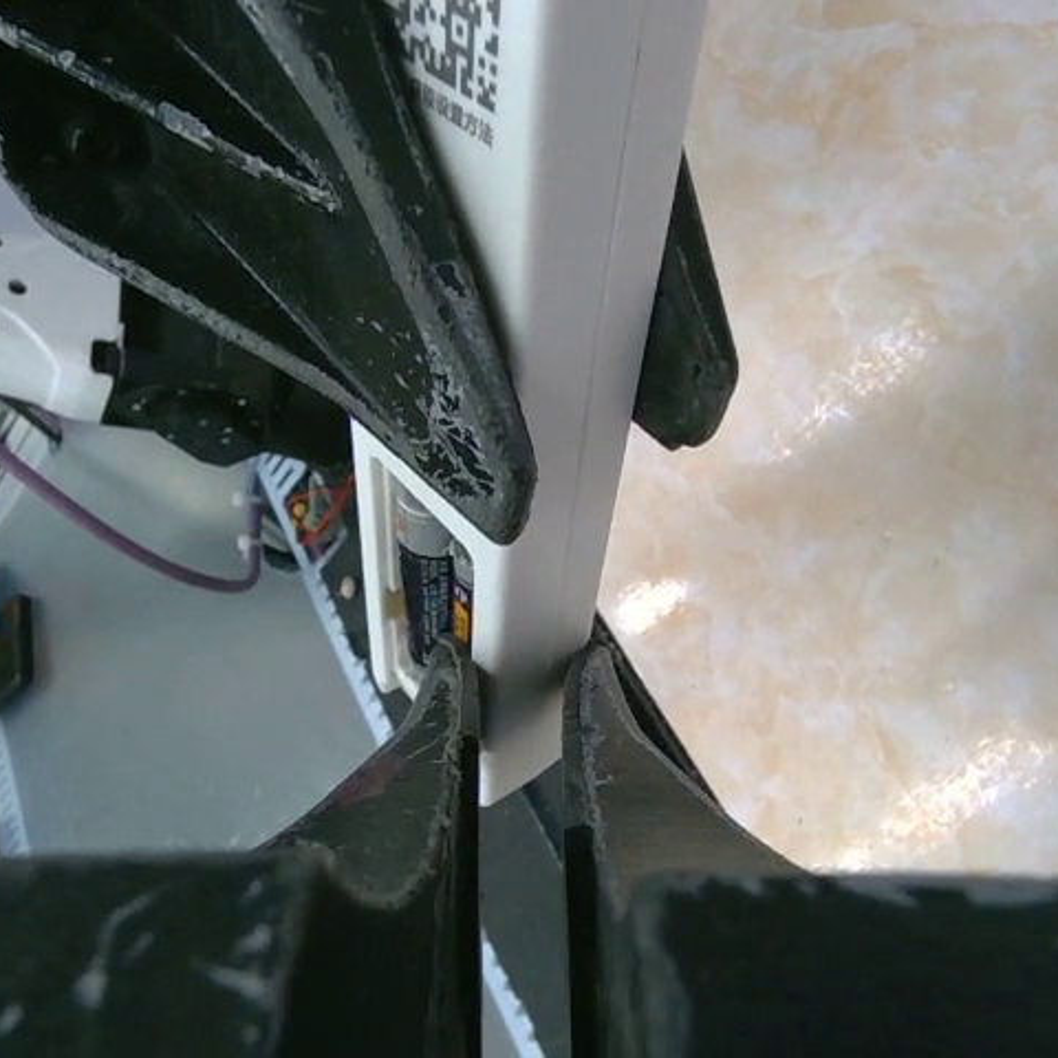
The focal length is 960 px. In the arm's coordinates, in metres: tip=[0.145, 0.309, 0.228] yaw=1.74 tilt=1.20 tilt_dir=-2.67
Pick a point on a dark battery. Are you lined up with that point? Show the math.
Dark battery: pixel (424, 563)
Going straight down, the gripper lands at: (934, 715)
Error right in the image ~ -0.004 m
Error up in the image ~ 0.014 m
Image right, in the arm's axes = (cos(yaw), sin(yaw)) = (cos(1.74), sin(1.74)) = (-0.168, 0.986)
Image up, in the arm's axes = (-sin(yaw), cos(yaw)) = (-0.986, -0.168)
Move = error right * image right + error up * image up = -0.004 * (-0.168, 0.986) + 0.014 * (-0.986, -0.168) = (-0.013, -0.006) m
Goal = tip + move = (0.145, 0.309) + (-0.013, -0.006) = (0.132, 0.303) m
Length of the move = sqrt((-0.013)**2 + (-0.006)**2) = 0.014 m
Lined up (within 0.02 m)? 0.014 < 0.02, so yes
